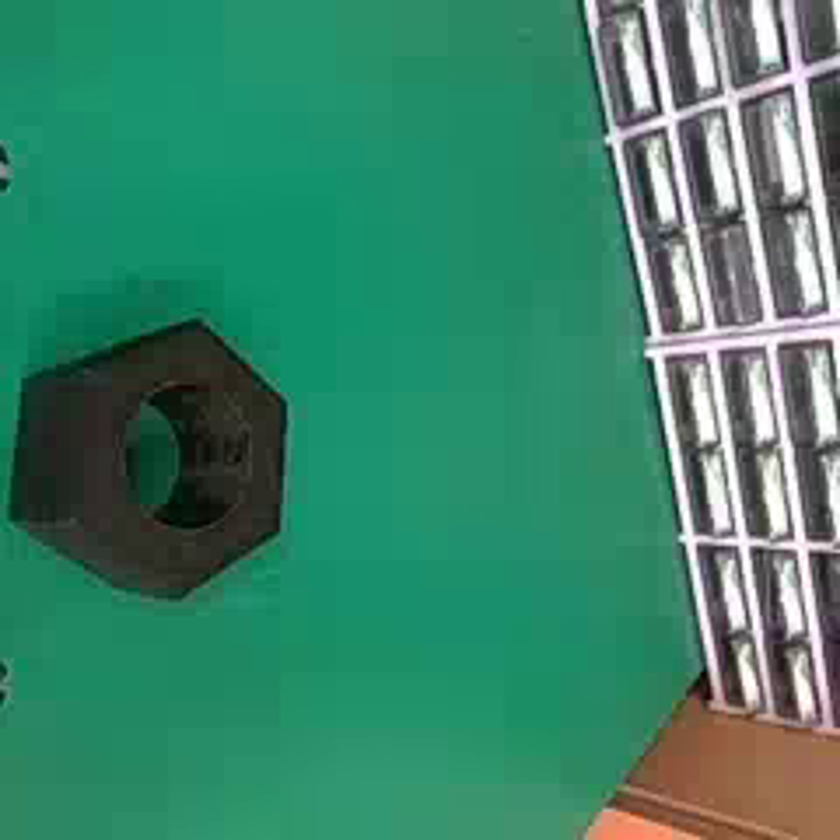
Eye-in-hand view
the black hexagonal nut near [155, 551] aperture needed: 9.2 centimeters.
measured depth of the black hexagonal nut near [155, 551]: 25.1 centimeters.
